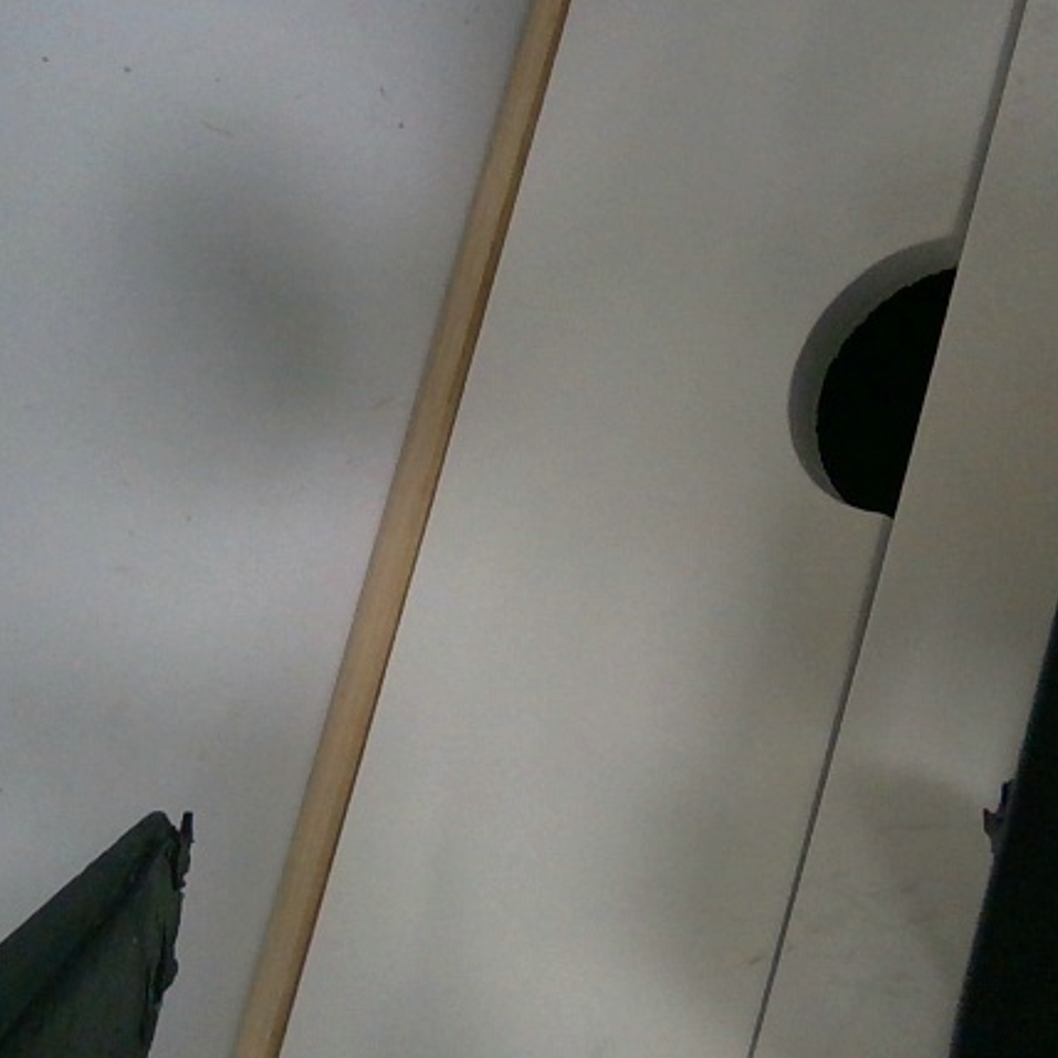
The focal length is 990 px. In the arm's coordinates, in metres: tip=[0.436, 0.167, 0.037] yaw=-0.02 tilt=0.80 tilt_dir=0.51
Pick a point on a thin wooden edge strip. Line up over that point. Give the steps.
Thin wooden edge strip: pixel (418, 473)
Where the gripper would land: (75, 631)
Error right in the picture ≈ 0.075 m
Error up in the picture ≈ 0.031 m
Picture right, in the arm's axes = (cos(yaw), sin(yaw)) = (cos(-0.02), sin(-0.02)) = (1.000, -0.020)
Picture up, in the arm's axes = (-sin(yaw), cos(yaw)) = (0.020, 1.000)
Move = error right × picture right + error up × picture up = 0.075 × (1.000, -0.020) + 0.031 × (0.020, 1.000) = (0.076, 0.029) m
Target = tip + move = (0.436, 0.167) + (0.076, 0.029) = (0.512, 0.196) m
Distance to move = √(0.076² + 0.029²) = 0.081 m
Lined up to begin with (within 0.02 m)? 0.081 ≥ 0.02, so no
